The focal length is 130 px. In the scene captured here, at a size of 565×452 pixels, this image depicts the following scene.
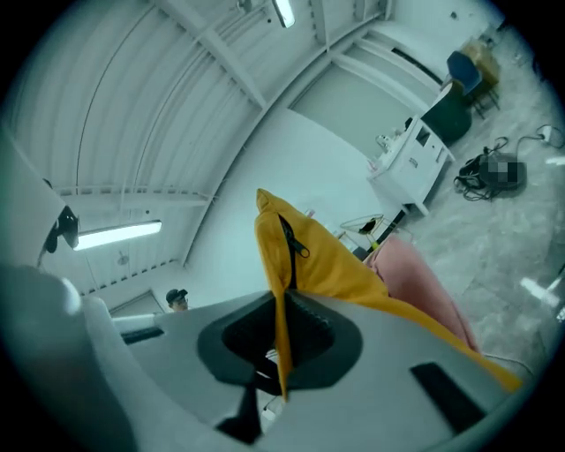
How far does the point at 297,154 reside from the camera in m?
1.846

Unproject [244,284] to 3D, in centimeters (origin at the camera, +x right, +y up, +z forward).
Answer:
(-71.1, -118.8, 232.5)

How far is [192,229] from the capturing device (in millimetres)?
2396

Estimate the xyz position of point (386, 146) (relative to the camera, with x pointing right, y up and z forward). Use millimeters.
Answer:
(1462, 1073, 1433)

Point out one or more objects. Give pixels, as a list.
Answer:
- black zip (290, 237)

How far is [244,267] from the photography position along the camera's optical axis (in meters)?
2.291

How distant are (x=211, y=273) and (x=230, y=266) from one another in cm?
61.5

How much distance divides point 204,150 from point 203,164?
243mm

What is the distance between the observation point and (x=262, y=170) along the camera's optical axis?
2.029 metres

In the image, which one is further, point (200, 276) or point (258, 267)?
point (200, 276)

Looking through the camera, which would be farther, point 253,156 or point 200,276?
point 200,276

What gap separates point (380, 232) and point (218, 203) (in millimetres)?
2729

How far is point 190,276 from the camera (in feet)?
8.756

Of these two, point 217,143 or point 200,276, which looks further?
point 200,276

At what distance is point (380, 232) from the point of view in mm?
1633

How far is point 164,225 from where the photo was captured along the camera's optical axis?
6.125ft

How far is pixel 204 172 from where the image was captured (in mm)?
1970

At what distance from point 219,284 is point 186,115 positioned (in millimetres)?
2956
